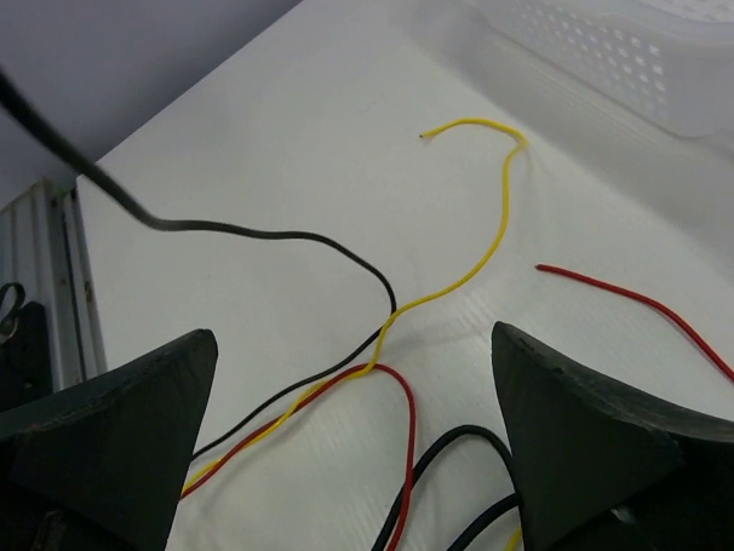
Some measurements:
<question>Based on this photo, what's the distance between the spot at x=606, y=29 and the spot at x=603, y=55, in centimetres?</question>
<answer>Approx. 4.0 centimetres.</answer>
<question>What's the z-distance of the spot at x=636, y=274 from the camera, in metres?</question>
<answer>Approx. 0.244 metres.</answer>
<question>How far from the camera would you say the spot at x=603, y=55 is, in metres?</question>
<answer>Approx. 0.246 metres.</answer>
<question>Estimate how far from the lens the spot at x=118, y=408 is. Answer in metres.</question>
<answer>Approx. 0.092 metres.</answer>
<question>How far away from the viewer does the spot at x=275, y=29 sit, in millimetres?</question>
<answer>Approx. 503 millimetres.</answer>
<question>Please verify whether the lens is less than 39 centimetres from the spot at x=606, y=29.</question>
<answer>Yes.</answer>
